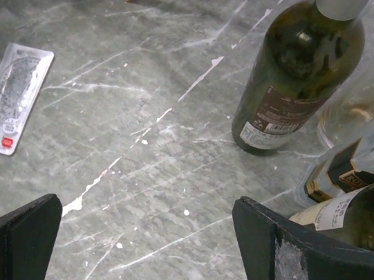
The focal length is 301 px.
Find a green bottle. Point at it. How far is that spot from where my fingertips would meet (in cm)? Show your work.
Where the fingertips would meet: at (146, 202), depth ≈ 14.9 cm
Green bottle: at (295, 68), depth ≈ 22.9 cm
Forward = object depth - fingertip depth = 22.9 - 14.9 = 8.0 cm
Right of the fingertips ≈ 11.1 cm
Down from the fingertips ≈ -9.2 cm
Straight-line distance = √(forward² + right² + down²) = √(8.0² + 11.1² + (-9.2)²) = 16.5 cm
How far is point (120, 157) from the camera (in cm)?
41.4
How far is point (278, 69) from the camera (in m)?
0.239
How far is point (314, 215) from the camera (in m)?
0.257
